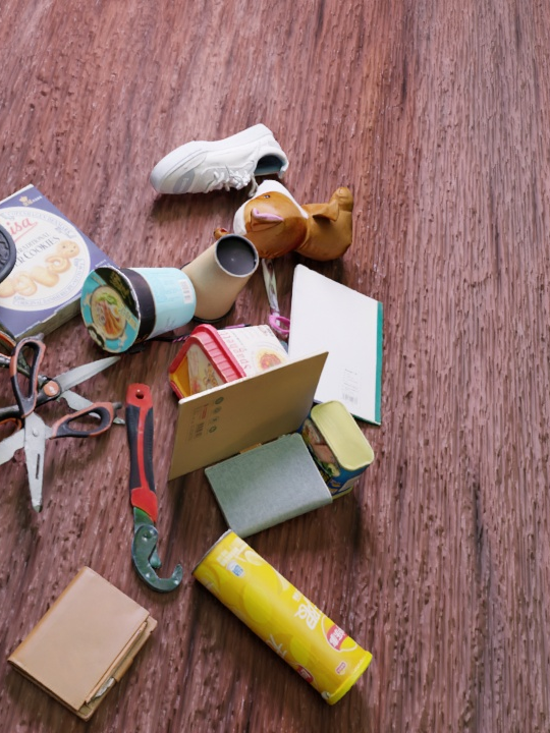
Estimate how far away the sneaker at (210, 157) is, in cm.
138.7
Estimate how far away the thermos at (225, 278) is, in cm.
124.5
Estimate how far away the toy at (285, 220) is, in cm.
133.5
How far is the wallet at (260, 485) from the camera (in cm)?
114.7
